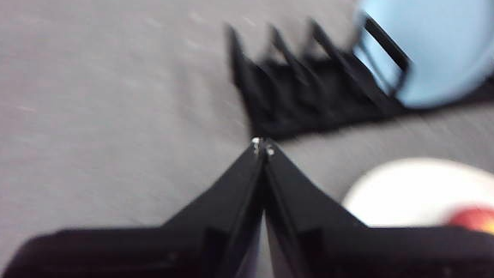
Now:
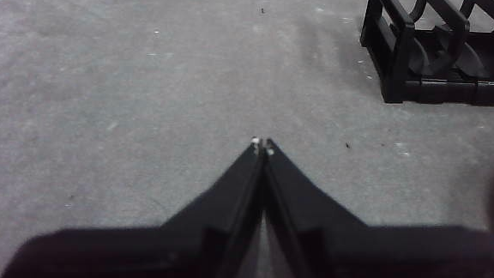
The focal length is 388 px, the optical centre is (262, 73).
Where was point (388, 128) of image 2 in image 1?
hidden
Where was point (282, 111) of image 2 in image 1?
[160, 180]
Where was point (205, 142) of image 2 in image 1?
hidden
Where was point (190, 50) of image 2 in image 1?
[66, 125]
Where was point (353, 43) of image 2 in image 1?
[224, 82]
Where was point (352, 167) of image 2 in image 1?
hidden
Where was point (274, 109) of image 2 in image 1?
[153, 180]
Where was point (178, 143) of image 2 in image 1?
hidden
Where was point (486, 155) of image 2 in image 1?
[328, 185]
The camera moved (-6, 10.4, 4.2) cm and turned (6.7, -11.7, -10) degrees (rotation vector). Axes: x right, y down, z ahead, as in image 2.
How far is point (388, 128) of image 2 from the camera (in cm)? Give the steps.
Same point in image 1: hidden, so can't triangulate
Estimated depth ≈ 32.8 cm
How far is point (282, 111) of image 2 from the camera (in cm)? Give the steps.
Same point in image 1: (160, 180)
Lens distortion: small
With the camera's turn undone = (160, 180) rotated by (-6.7, 11.7, 10) degrees = (218, 213)
Disparity in y = 213 - 111 = 102 px
Pixels from centre = 213 - 73 = 140 px
Depth = (focal length × move down - pixels from centre × move ahead) / disparity = (388 × 10.4 - 140 × 4.2) / 102 = (4035.2 - 588) / 102 = 3447.2 / 102 = 33.8 cm
